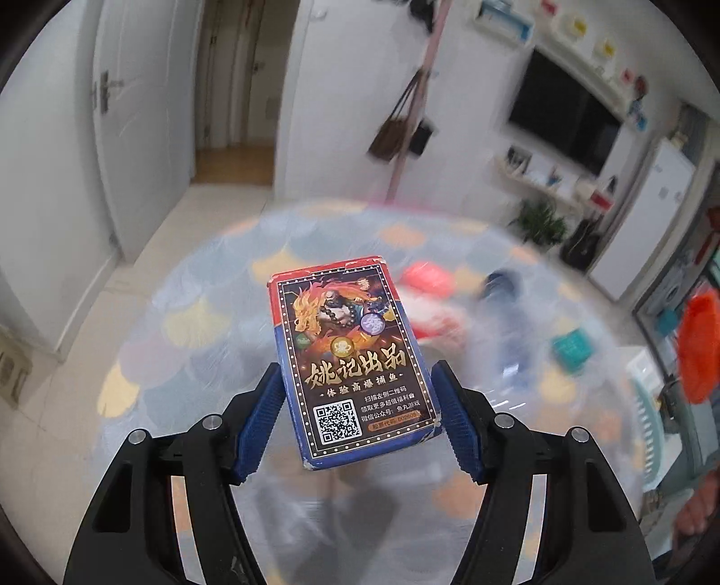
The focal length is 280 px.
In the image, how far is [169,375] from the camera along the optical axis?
16.1 centimetres

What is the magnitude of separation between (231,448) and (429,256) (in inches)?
11.18

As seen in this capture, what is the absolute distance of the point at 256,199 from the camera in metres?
1.792

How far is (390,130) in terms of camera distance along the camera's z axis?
1177 millimetres

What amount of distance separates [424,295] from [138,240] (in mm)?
1685

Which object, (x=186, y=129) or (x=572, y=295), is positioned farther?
(x=186, y=129)

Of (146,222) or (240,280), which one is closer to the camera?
(240,280)

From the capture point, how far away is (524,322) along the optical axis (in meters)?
0.268

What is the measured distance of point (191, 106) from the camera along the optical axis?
1.469m

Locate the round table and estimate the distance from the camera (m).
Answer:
(189,324), 0.193 m

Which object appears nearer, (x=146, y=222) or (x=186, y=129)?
(x=146, y=222)

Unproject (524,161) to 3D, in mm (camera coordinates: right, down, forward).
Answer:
(1168, -970, 1550)

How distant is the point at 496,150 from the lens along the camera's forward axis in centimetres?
152.9

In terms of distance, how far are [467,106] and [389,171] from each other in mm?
691

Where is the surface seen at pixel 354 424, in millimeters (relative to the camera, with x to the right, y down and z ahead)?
(-2, 47, 96)

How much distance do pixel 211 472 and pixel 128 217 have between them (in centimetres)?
165.1

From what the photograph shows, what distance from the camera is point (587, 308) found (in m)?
0.323

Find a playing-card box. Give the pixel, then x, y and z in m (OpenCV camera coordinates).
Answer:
[351, 360], at (-0.004, 0.025, 0.110)

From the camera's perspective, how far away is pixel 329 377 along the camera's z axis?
10.5 centimetres
